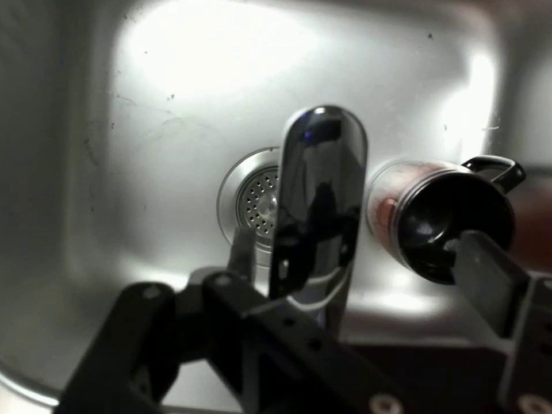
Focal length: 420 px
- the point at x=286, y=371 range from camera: 84 millimetres.
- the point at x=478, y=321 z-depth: 430 millimetres.
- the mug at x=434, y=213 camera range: 355 millimetres.
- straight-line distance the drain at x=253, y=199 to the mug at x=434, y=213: 164 millimetres.
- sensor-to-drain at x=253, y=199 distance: 408 millimetres.
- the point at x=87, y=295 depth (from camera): 369 millimetres.
